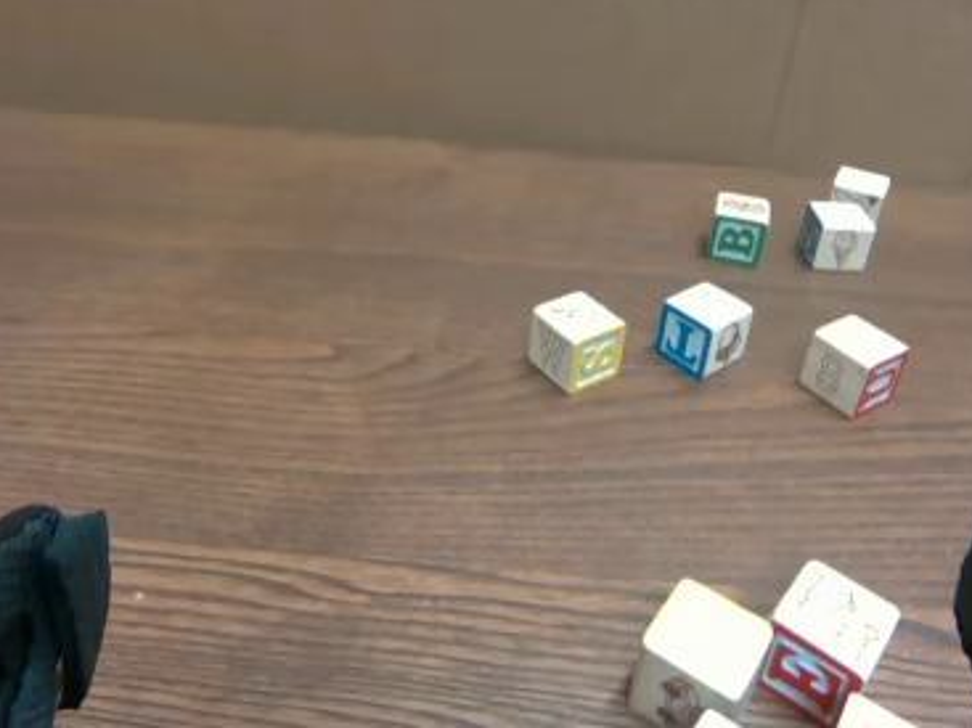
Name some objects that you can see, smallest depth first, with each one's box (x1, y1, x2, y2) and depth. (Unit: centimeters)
- white letter block: [628, 580, 771, 728]; 24.2 cm
- white letter block: [760, 561, 900, 725]; 24.9 cm
- white letter block: [530, 291, 625, 394]; 37.3 cm
- white letter block: [800, 315, 908, 418]; 37.5 cm
- white letter block: [657, 283, 752, 379]; 38.9 cm
- white letter block: [797, 201, 877, 273]; 48.1 cm
- white letter block: [832, 167, 890, 222]; 52.2 cm

